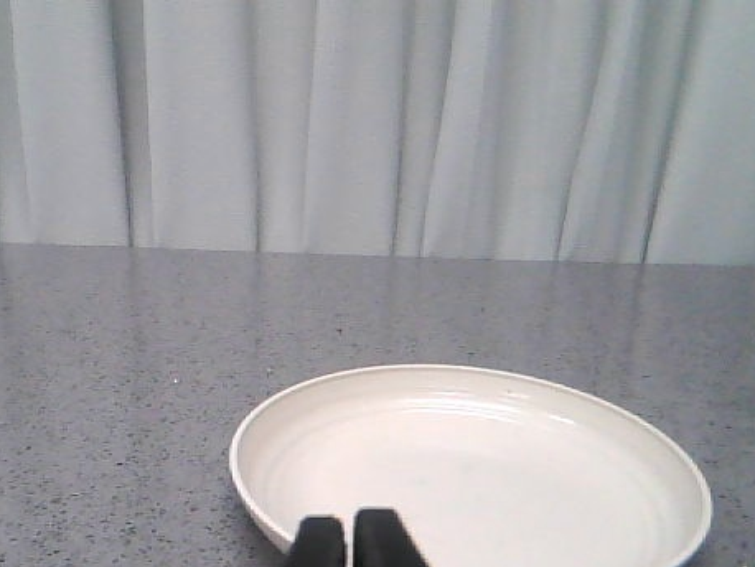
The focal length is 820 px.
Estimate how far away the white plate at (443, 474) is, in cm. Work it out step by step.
Actual span ≈ 19.3 cm
Opposite edges: (260, 405), (683, 566)
Span in the image = √((683 − 260)² + (566 − 405)²) = 453 px
Depth = focal length × actual span / span in the image = 820 × 19.3 / 453 = 34.9 cm
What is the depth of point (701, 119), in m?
0.74
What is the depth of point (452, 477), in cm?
37.4
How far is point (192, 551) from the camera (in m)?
0.33
